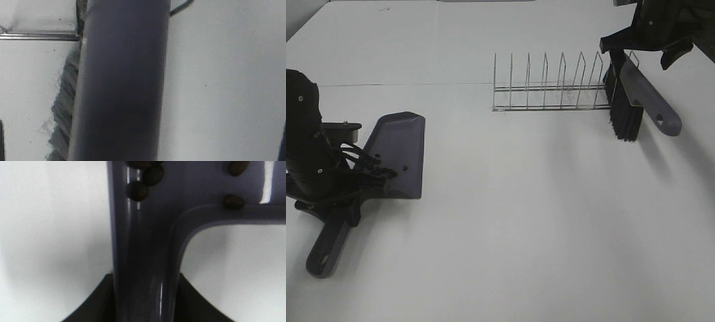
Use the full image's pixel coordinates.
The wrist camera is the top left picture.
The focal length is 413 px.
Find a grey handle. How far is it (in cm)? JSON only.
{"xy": [125, 21], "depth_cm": 14.6}
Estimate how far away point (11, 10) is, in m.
0.236
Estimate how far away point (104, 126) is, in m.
0.140
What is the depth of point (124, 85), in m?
0.142
